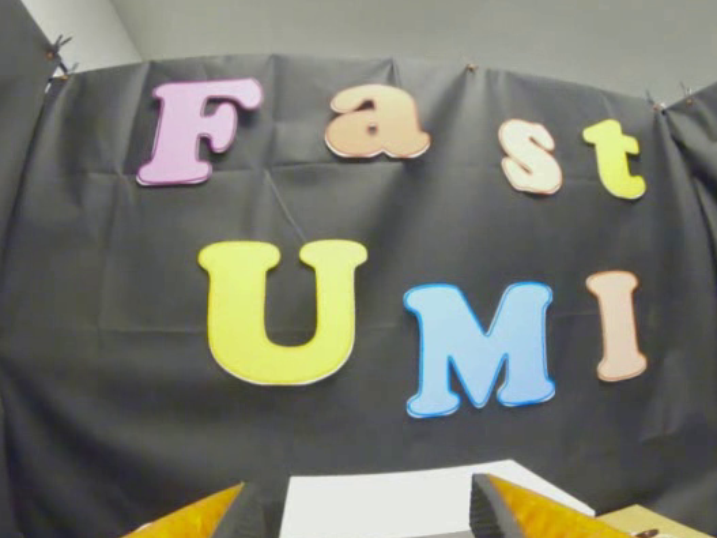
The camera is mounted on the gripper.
Question: Estimate how far from the lens the spot at pixel (551, 364) is.
Answer: 35.7 inches.

Question: From where this photo was taken, how far away is the spot at pixel (204, 452)?
Answer: 29.3 inches.

Question: Which is closer: the spot at pixel (106, 505), the spot at pixel (574, 495)?
Answer: The spot at pixel (106, 505).

